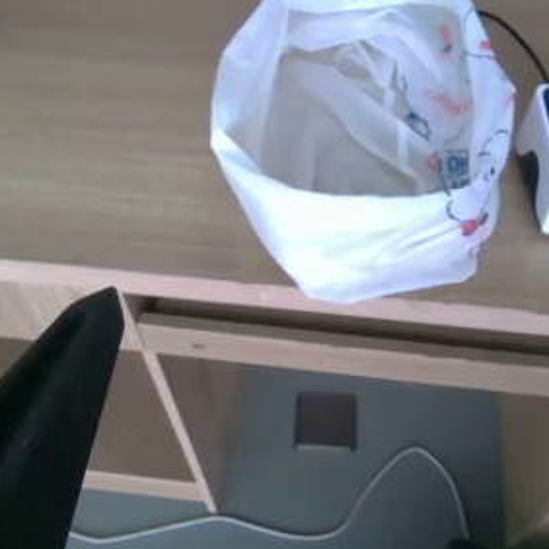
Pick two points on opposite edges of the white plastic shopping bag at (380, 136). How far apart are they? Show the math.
True span ≈ 20.8 cm
Edge pixels: (213, 136), (511, 136)
Span in the image = 511 - 213 = 298 px
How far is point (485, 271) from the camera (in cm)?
49.0
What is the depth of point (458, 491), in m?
1.100
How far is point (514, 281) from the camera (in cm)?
48.5
